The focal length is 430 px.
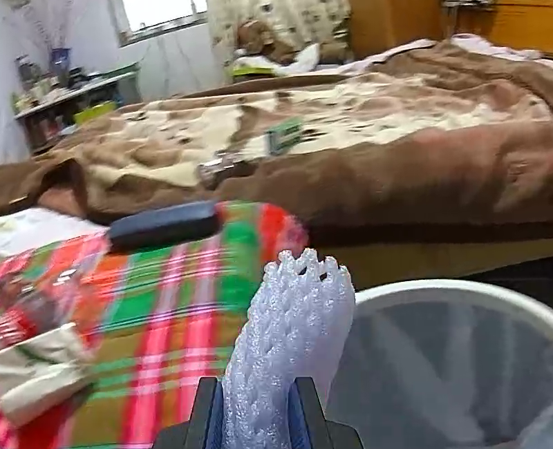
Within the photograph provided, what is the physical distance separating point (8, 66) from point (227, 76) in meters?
1.431

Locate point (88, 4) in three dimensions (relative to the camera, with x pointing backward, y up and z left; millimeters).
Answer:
(-2388, 1529, 1210)

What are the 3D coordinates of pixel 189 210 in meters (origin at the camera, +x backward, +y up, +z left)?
(-0.501, 0.018, 0.103)

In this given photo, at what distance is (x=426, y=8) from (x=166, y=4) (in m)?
1.662

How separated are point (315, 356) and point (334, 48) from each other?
2734 millimetres

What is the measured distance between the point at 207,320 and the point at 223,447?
0.784 ft

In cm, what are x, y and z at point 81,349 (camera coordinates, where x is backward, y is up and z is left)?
(-28.7, -9.1, 14.8)

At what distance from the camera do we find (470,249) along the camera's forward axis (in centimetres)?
73.4

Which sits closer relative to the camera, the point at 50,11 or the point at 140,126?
the point at 140,126

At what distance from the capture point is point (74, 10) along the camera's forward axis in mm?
2381

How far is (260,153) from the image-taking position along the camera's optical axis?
3.049ft

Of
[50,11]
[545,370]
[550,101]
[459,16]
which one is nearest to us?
[545,370]

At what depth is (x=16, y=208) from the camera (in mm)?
931

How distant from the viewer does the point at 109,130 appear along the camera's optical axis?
1.468 m

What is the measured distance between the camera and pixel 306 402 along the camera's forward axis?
9.9cm

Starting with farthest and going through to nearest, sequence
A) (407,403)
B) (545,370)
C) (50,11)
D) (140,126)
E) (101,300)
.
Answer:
1. (50,11)
2. (140,126)
3. (101,300)
4. (407,403)
5. (545,370)

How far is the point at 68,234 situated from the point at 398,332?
678mm

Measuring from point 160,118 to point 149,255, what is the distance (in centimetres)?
121.8

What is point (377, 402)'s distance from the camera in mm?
331

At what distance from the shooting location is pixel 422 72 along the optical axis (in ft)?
5.156

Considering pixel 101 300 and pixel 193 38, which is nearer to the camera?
pixel 101 300

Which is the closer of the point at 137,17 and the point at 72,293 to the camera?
the point at 72,293

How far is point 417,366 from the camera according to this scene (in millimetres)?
340
